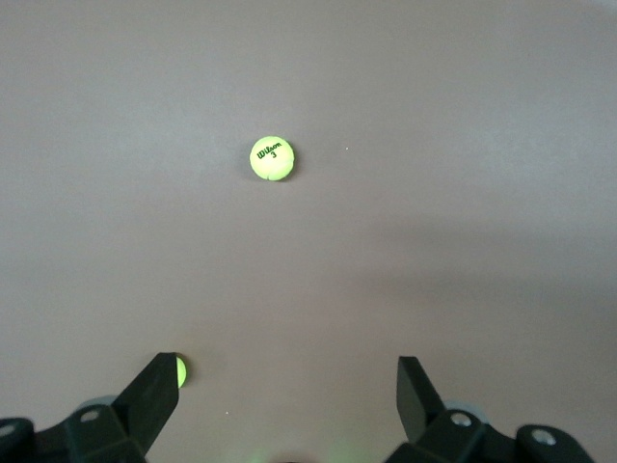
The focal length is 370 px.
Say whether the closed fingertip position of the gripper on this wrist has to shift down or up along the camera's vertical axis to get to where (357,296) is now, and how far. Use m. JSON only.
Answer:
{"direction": "down", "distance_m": 0.046}

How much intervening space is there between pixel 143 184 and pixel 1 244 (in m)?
0.29

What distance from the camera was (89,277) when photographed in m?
0.67

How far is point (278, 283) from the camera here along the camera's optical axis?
0.66 metres

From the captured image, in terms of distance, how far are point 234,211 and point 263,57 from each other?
25.8cm

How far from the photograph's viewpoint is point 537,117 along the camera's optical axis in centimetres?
61.0

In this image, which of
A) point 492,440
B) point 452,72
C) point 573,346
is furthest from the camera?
point 573,346

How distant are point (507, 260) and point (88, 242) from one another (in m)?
0.74

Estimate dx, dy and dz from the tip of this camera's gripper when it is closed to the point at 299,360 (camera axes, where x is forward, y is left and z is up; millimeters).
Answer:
(520, 12, -166)

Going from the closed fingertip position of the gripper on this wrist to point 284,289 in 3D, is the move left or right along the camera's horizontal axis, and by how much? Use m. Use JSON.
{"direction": "left", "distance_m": 0.037}

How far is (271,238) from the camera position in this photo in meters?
0.65

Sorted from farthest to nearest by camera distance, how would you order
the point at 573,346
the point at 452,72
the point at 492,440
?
the point at 573,346
the point at 452,72
the point at 492,440

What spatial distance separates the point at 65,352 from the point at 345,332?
0.53m

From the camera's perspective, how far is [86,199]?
650 mm

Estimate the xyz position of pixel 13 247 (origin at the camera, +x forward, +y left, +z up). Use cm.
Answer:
(66.5, 53.7, -2.1)

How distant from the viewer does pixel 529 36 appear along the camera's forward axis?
1.943 feet

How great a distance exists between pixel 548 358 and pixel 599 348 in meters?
0.09

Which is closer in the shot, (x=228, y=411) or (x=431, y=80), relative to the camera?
(x=431, y=80)

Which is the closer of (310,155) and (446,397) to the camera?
(310,155)

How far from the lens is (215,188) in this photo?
2.103 ft

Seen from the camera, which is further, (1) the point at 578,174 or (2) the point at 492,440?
(1) the point at 578,174

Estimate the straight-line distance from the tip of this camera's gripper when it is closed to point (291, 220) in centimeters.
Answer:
49.1

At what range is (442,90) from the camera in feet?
2.00

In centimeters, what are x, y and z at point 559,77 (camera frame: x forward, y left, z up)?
(60.0, -40.2, 25.6)

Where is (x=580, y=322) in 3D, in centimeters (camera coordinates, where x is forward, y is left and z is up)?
(66.0, -48.0, -15.5)

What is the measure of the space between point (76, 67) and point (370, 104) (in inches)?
19.41

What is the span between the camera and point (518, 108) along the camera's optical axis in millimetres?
609
